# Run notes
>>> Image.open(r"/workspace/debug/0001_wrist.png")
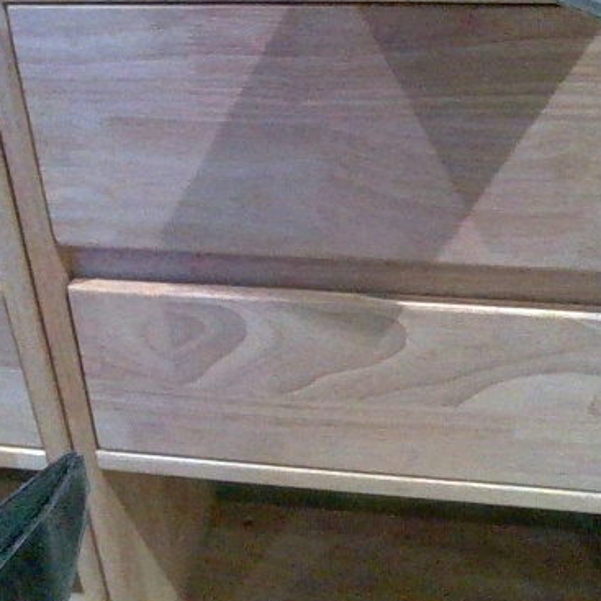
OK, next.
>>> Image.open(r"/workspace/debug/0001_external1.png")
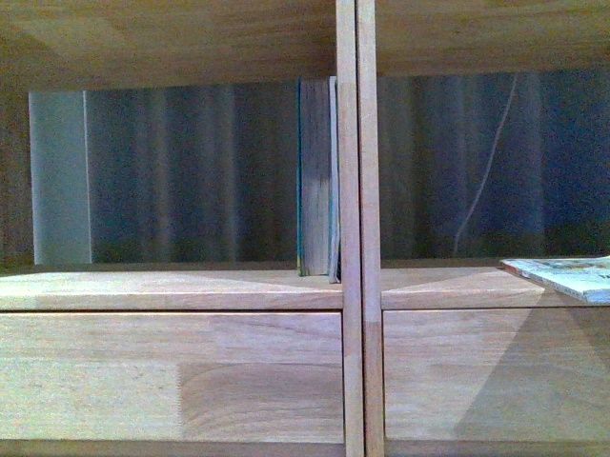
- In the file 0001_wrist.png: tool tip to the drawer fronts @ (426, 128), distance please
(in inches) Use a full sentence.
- The distance separating the drawer fronts @ (426, 128) from the fingertips is 10.2 inches.
